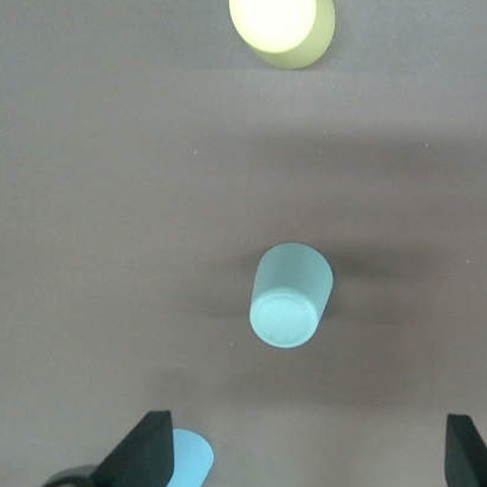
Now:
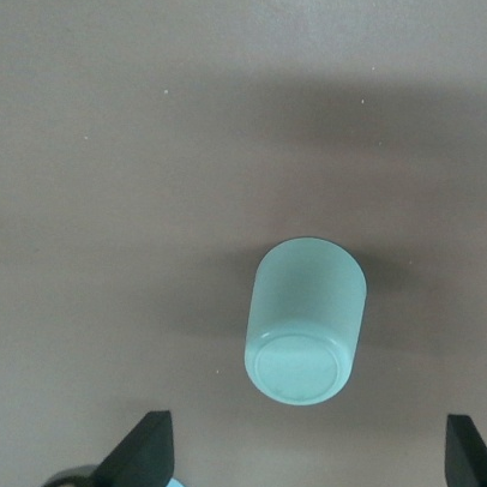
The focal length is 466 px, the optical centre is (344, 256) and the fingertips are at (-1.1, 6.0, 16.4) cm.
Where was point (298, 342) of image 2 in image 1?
[283, 302]
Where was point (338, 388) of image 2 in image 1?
[310, 334]
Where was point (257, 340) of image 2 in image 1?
[257, 302]
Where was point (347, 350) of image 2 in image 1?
[315, 309]
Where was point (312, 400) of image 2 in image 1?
[294, 342]
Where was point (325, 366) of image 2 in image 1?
[301, 318]
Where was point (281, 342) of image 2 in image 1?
[272, 302]
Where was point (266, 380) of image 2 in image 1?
[264, 330]
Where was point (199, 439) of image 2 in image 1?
[219, 401]
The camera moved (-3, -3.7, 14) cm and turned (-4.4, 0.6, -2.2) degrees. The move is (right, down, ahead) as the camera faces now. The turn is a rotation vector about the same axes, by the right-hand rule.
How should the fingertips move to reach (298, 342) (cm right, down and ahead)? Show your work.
Match in image 1: (283, 302)
Lens distortion: small
Without the rotation = (283, 302) rotated by (4.4, -0.6, 2.2) degrees = (277, 264)
Parallax in y = 264 - 342 = -78 px
Pixels from centre = 264 - 256 = 8 px
Depth = (focal length · move down - pixels from centre · move ahead) / parallax = (466 · (-3.7) - 8 · 14) / (-78) = (-1724.2 - 112) / (-78) = -1836.2 / (-78) = 23.5 cm
Right of the camera = (x - centre x) · depth / focal length = (298 - 344) · 23.5 / 466 = -2.3 cm
Down from the camera = (y - centre y) · depth / focal length = (342 - 256) · 23.5 / 466 = 4.3 cm
From the fingertips = (right, down, depth) - fingertips = (-2.3, 4.3, 23.5) - (-1.1, 6.0, 16.4) = (-1.2, -1.7, 7.1) cm
Between the fingers? no
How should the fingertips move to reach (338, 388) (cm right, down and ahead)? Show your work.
Match in image 1: (310, 334)
Lens distortion: small
Without the rotation = (310, 334) rotated by (4.4, -0.6, 2.2) degrees = (303, 296)
Parallax in y = 296 - 388 = -92 px
Pixels from centre = 296 - 256 = 40 px
Depth = (focal length · move down - pixels from centre · move ahead) / parallax = (466 · (-3.7) - 40 · 14) / (-92) = (-1724.2 - 560) / (-92) = -2284.2 / (-92) = 24.8 cm
Right of the camera = (x - centre x) · depth / focal length = (338 - 344) · 24.8 / 466 = -0.3 cm
Down from the camera = (y - centre y) · depth / focal length = (388 - 256) · 24.8 / 466 = 7.0 cm
From the fingertips = (right, down, depth) - fingertips = (-0.3, 7.0, 24.8) - (-1.1, 6.0, 16.4) = (0.8, 1.0, 8.4) cm
Between the fingers? no
